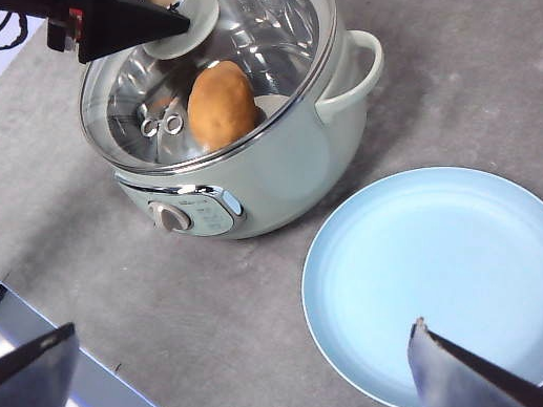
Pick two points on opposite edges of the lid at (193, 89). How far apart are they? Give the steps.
True size ≈ 22.6 cm
Edges: (93, 144), (335, 13)
Size in pixels = √((335 − 93)² + (144 − 13)²) = 275 px
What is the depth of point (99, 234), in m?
0.552
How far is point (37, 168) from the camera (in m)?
0.650
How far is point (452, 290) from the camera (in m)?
0.374
